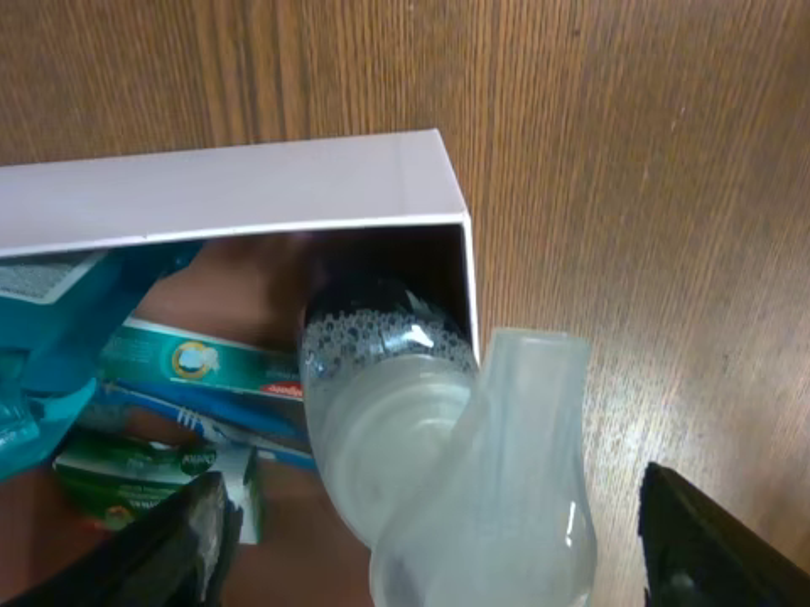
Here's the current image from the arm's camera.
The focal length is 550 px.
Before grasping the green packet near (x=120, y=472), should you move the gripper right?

Nope.

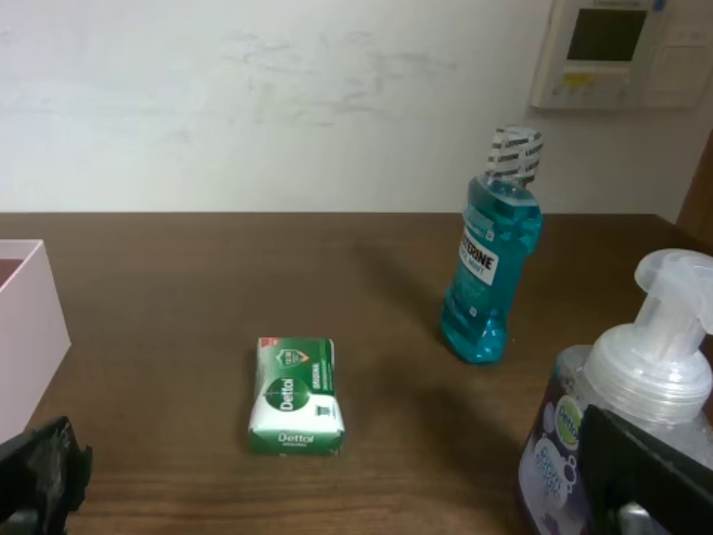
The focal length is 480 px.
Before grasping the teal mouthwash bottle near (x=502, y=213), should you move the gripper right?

Yep.

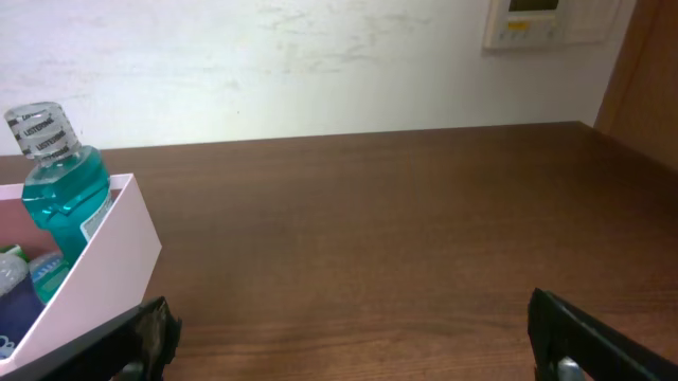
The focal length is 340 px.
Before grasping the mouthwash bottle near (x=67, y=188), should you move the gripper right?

Nope.

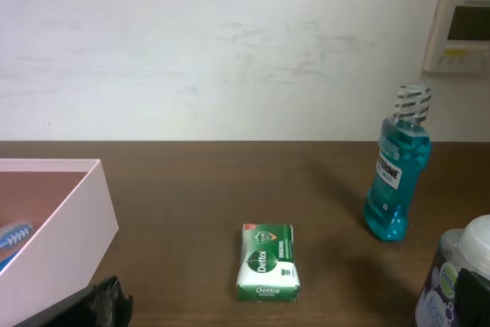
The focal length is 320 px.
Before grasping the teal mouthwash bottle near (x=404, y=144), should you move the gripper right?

Yep.

